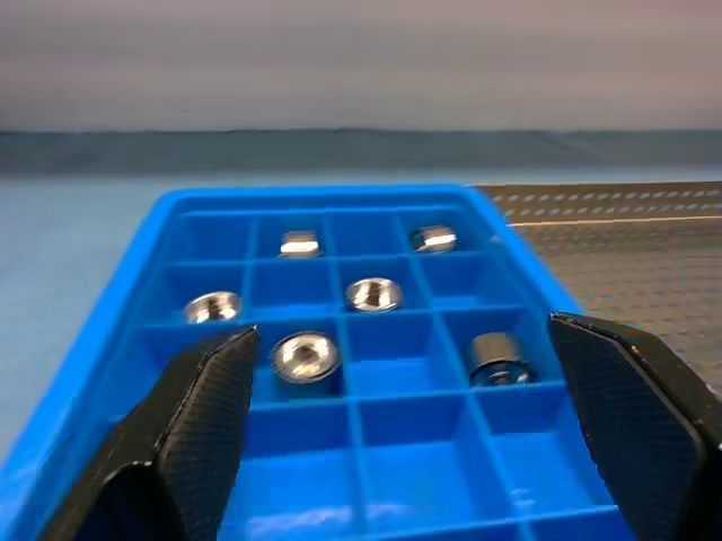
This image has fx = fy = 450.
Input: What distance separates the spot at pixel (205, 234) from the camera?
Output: ~32.4 cm.
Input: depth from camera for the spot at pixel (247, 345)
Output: ~9.6 cm.
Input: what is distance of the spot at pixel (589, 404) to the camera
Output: ~8.7 cm.
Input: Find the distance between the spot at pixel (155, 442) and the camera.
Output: ~6.1 cm.
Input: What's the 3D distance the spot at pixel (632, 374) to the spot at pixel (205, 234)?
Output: ~30.0 cm.
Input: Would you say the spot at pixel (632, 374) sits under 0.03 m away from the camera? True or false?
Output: False.
